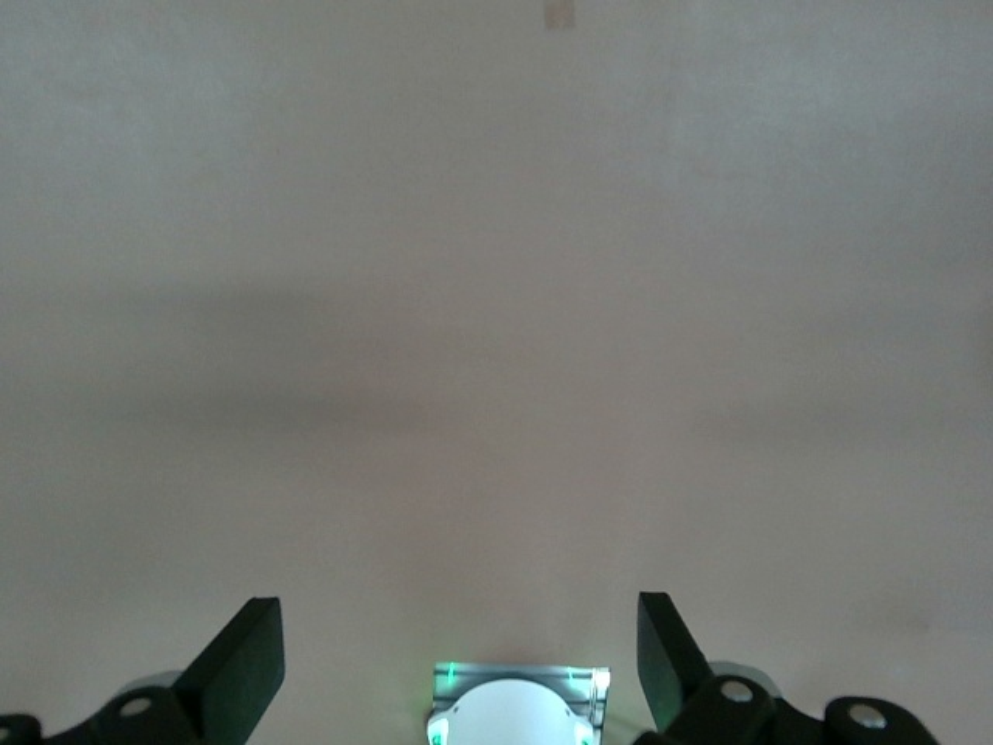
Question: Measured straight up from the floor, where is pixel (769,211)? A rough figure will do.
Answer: 0cm

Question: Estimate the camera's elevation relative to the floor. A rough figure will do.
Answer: 52cm

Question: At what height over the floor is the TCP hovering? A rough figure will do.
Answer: 39cm

